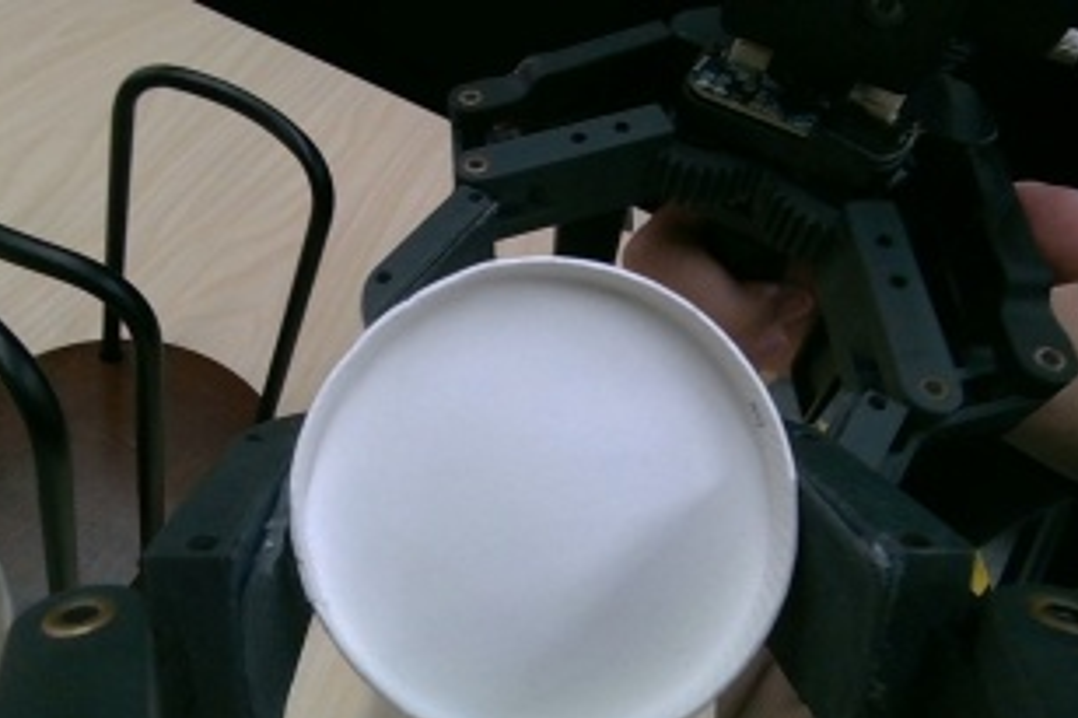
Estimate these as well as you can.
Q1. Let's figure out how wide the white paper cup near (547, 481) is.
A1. 2.0 in.

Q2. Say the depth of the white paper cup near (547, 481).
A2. 3.2 in.

